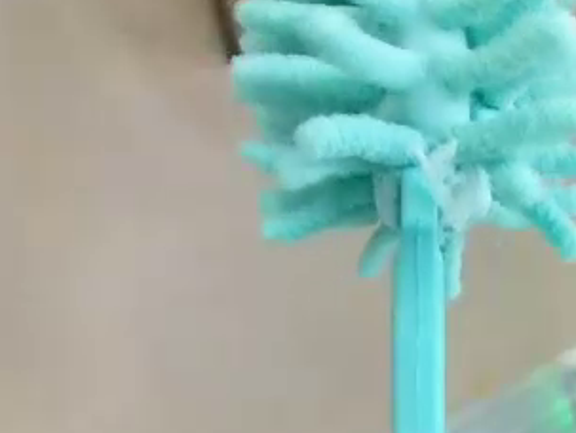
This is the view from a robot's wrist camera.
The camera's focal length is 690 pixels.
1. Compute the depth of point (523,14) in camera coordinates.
0.119 meters
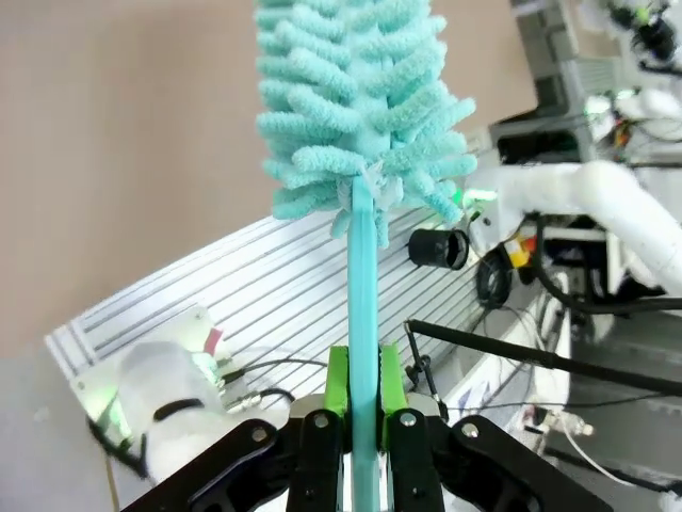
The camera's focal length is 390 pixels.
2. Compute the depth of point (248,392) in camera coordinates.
0.584 meters
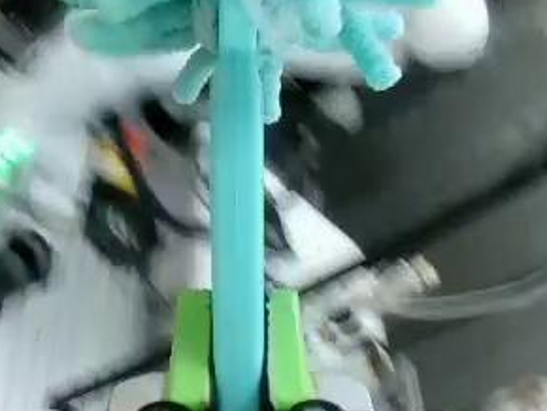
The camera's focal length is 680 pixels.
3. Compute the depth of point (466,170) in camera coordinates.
3.125 meters
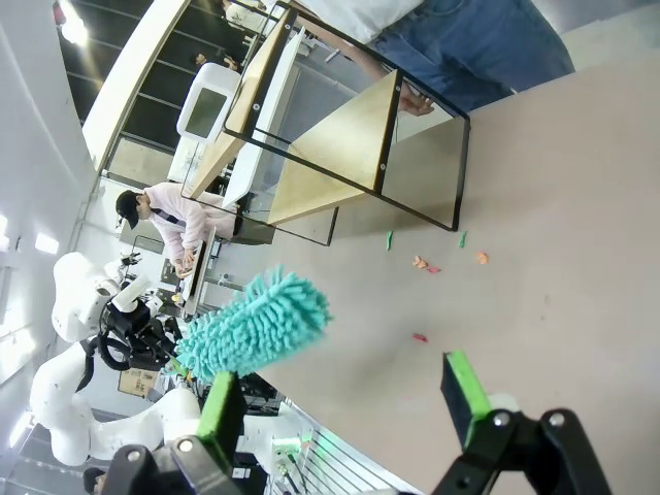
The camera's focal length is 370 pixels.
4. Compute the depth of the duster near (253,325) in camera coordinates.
0.462 meters
